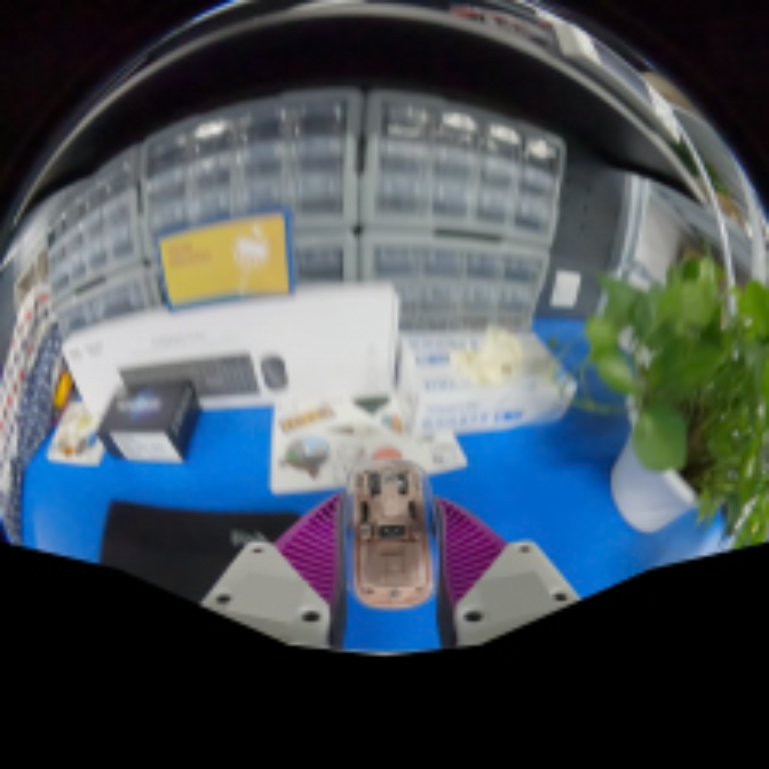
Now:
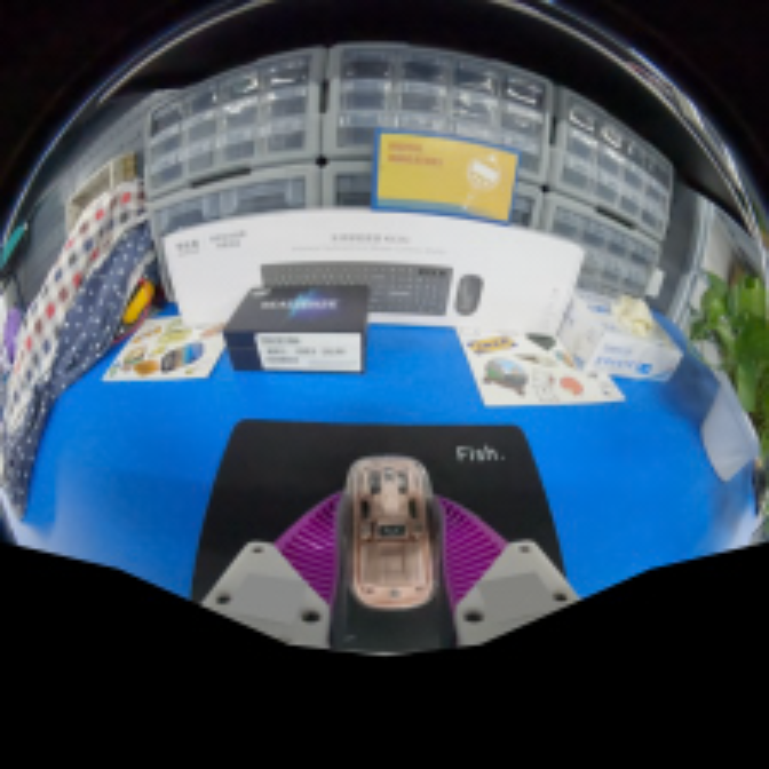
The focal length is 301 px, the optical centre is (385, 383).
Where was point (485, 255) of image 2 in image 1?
[277, 333]
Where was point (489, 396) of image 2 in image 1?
[279, 482]
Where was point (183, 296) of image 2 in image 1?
[84, 390]
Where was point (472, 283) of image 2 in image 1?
[273, 361]
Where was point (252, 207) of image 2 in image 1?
[112, 311]
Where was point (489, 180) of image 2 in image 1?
[258, 256]
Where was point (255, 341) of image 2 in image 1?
[113, 438]
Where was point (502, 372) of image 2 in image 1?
[303, 452]
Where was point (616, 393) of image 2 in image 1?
[457, 456]
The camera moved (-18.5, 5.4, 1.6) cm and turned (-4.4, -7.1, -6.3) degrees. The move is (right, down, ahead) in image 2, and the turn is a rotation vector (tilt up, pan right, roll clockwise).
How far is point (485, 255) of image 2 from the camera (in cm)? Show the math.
Same point in image 1: (277, 333)
Lens distortion: too large to triangulate
Depth by eye ≈ 30.4 cm
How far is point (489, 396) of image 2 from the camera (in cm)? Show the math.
Same point in image 1: (279, 482)
Lens distortion: too large to triangulate
Depth by eye ≈ 28.7 cm
